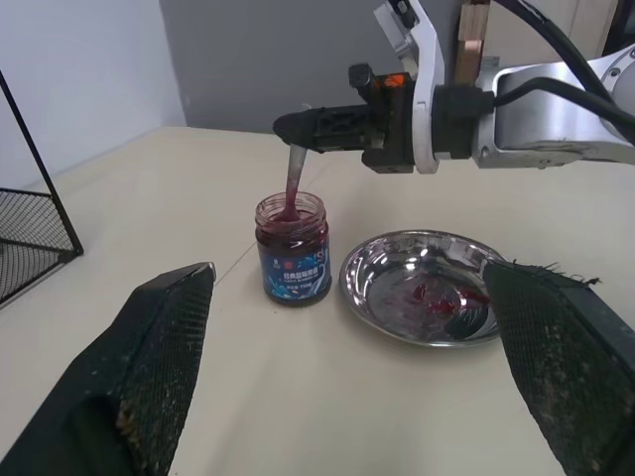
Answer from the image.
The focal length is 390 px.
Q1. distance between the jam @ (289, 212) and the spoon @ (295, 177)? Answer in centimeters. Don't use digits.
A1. Three centimetres.

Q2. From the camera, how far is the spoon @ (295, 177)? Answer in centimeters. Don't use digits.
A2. Thirty centimetres.

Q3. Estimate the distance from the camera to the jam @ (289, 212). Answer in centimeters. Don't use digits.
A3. Thirty centimetres.

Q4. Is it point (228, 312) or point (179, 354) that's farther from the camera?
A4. Point (228, 312).

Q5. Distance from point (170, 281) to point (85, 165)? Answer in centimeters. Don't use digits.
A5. Sixty-eight centimetres.

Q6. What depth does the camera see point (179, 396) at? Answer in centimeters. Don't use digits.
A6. Eight centimetres.

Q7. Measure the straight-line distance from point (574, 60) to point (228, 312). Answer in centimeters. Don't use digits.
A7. Twenty-eight centimetres.

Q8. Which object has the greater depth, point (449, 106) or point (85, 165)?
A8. Point (85, 165).

